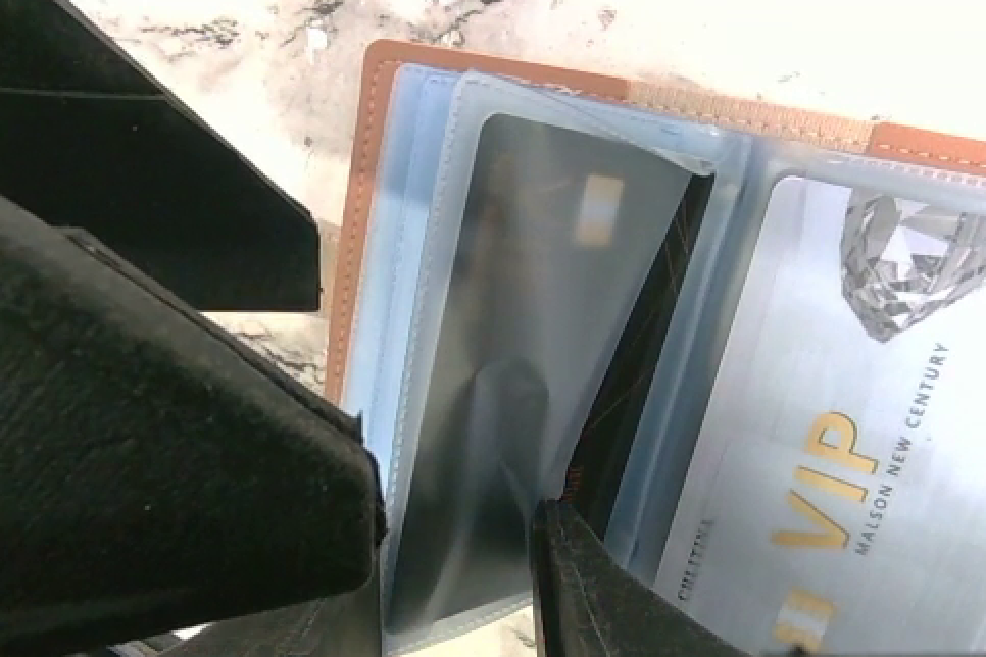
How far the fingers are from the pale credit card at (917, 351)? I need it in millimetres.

82 mm

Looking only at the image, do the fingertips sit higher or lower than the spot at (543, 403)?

lower

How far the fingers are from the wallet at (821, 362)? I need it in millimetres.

68 mm

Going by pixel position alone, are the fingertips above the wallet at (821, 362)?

no

